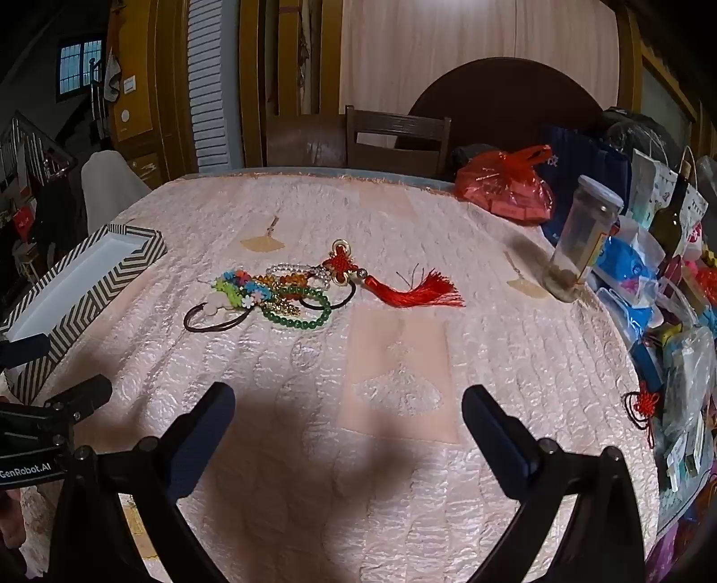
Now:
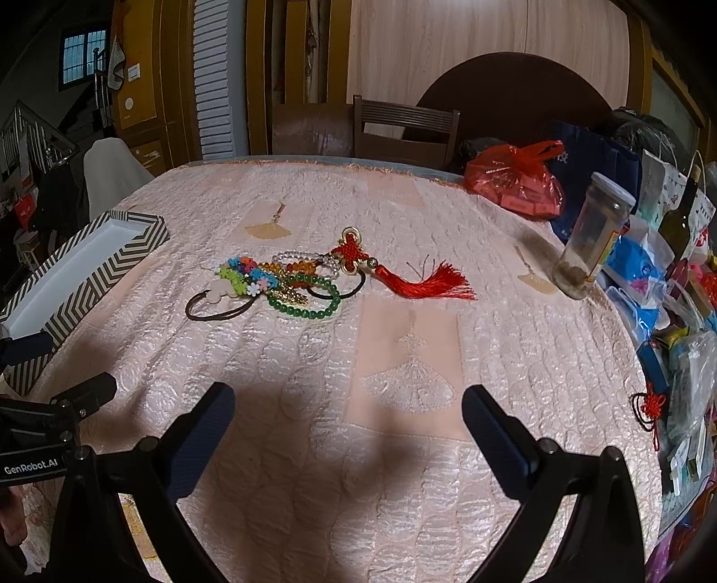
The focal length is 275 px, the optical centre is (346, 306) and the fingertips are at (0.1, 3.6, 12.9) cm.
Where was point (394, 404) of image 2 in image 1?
[383, 408]
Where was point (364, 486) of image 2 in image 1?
[354, 487]
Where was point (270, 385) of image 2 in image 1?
[265, 392]
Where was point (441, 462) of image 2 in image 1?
[429, 463]
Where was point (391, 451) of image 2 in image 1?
[381, 453]
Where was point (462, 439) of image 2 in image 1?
[450, 441]
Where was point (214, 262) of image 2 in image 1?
[211, 275]
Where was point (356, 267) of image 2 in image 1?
[347, 278]
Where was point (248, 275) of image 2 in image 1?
[243, 287]
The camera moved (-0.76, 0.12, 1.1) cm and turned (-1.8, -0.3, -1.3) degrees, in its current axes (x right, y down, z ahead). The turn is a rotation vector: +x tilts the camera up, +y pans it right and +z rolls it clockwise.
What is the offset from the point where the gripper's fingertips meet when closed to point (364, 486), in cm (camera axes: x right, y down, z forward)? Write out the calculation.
Same point in image 1: (354, 487)
Lens distortion: too large to triangulate
Depth ≈ 15.1 cm
Right of the camera ≈ 1.2 cm
Down from the camera ≈ 11.7 cm
From the fingertips = (right, down, depth) - fingertips = (1.2, 11.7, 15.1) - (0.1, 3.6, 12.9) = (1.1, 8.1, 2.2) cm
Would the fingertips close on that exact spot? no
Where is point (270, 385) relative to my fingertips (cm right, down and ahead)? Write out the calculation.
Same point in image 1: (265, 392)
Lens distortion: small
With the camera's turn undone = (265, 392) rotated by (1.8, 0.3, 1.3) degrees = (265, 381)
Parallax in x = 265 - 270 = -5 px, too small to triangulate
Depth ≈ 20.2 cm
Right of the camera ≈ -5.9 cm
Down from the camera ≈ 6.1 cm
From the fingertips = (right, down, depth) - fingertips = (-5.9, 6.1, 20.2) - (0.1, 3.6, 12.9) = (-6.0, 2.5, 7.3) cm
Would the fingertips close on that exact spot? no
